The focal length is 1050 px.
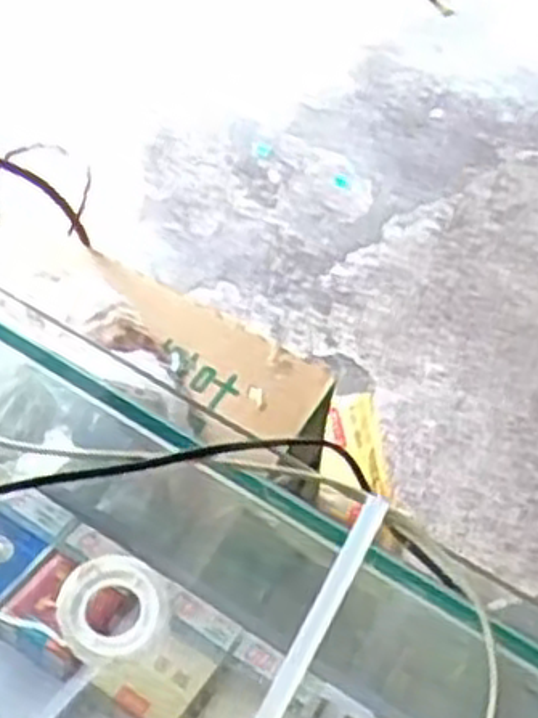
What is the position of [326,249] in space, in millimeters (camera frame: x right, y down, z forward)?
(84, -162, 1567)

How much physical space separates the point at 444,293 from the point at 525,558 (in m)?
0.40

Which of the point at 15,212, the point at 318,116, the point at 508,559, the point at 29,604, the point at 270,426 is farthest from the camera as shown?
the point at 318,116

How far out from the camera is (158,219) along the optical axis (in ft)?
5.21

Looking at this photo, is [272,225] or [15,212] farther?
[272,225]

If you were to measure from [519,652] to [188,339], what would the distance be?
0.40 metres

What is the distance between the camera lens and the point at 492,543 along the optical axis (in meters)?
1.36

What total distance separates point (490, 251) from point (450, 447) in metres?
0.33

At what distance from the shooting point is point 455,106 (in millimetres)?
1718

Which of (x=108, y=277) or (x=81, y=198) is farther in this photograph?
(x=81, y=198)

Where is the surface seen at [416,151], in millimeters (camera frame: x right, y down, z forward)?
(228, -323, 1664)

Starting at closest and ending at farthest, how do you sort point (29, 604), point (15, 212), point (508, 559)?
point (29, 604), point (15, 212), point (508, 559)

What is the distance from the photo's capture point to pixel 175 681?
621mm

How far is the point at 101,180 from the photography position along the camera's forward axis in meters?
1.63

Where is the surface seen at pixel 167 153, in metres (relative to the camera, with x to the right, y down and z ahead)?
(-0.160, -0.324, 1.643)

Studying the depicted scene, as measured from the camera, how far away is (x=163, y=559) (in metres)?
0.68

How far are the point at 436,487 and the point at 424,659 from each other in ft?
2.49

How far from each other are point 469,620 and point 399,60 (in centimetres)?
141.3

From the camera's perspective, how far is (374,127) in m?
1.68

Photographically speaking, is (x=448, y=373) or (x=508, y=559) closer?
(x=508, y=559)

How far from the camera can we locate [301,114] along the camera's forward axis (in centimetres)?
168.7

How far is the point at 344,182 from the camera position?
160.7cm

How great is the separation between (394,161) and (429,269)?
20.5 centimetres
